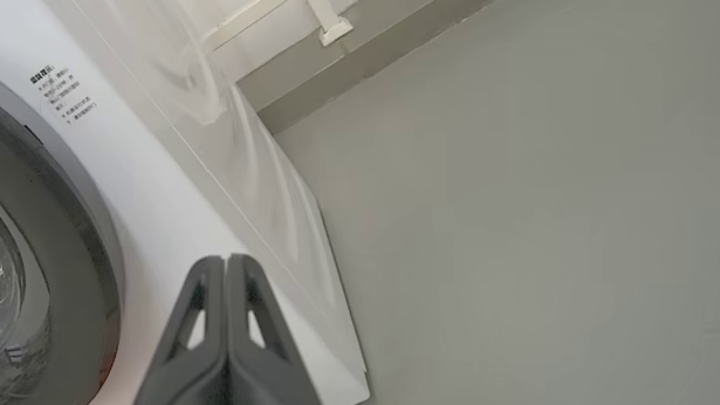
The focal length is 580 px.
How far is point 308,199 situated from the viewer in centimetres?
85.5

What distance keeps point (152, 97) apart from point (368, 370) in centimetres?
41.1

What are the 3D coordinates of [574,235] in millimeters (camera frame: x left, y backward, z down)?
(-225, -711, 35)

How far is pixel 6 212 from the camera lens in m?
0.39

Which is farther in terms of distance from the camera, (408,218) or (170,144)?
(408,218)

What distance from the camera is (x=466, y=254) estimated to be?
762 millimetres

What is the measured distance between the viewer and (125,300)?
1.649ft

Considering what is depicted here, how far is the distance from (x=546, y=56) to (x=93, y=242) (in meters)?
0.81

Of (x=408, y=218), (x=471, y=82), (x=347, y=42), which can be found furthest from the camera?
(x=347, y=42)

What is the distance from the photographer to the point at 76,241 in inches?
16.09

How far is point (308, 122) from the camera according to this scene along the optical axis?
1.23 metres

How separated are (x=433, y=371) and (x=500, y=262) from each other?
15.5 cm

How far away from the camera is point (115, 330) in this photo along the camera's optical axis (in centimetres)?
47.1

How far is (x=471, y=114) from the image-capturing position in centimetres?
98.3

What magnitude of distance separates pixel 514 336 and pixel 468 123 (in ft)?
1.35

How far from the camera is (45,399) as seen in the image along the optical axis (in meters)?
0.50

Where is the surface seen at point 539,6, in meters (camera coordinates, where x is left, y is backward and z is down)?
(-0.312, -1.134, -0.356)

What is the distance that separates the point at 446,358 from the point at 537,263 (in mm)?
148

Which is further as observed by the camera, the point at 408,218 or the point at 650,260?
the point at 408,218

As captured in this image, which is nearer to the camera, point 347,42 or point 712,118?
point 712,118

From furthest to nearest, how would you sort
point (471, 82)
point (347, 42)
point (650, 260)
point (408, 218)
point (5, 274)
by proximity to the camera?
point (347, 42) → point (471, 82) → point (408, 218) → point (650, 260) → point (5, 274)

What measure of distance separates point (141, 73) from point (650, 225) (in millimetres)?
536

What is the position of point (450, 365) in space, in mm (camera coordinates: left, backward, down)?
(-88, -655, 172)
